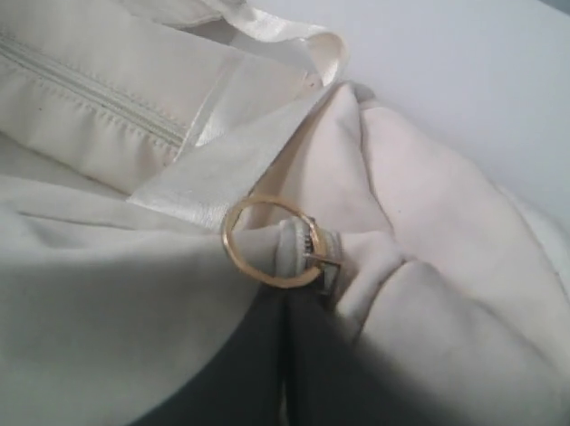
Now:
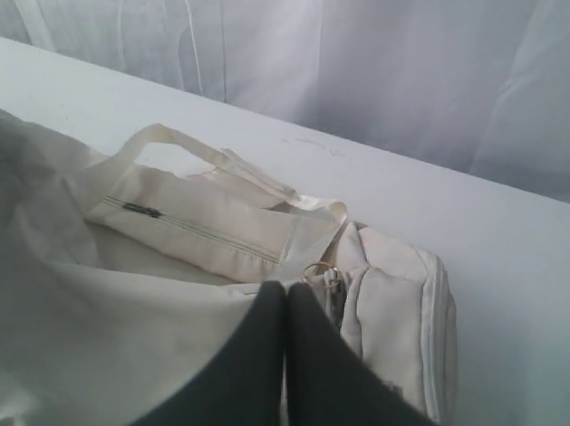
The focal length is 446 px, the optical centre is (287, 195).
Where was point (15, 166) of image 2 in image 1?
out of view
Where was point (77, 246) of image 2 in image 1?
out of view
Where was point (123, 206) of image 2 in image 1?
out of view
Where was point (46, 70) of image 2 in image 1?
out of view
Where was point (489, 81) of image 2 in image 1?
out of view
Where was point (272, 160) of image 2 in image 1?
out of view
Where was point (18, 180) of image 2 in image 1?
out of view
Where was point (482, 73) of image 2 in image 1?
out of view
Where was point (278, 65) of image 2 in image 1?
out of view
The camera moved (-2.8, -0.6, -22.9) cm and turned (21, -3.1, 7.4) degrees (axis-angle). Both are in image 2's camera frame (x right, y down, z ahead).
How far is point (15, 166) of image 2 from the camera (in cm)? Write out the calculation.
Match in image 1: out of view, so can't triangulate
Estimated depth ≈ 42.0 cm
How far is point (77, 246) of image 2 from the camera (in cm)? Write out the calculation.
Match in image 1: out of view, so can't triangulate
Estimated depth ≈ 42.5 cm
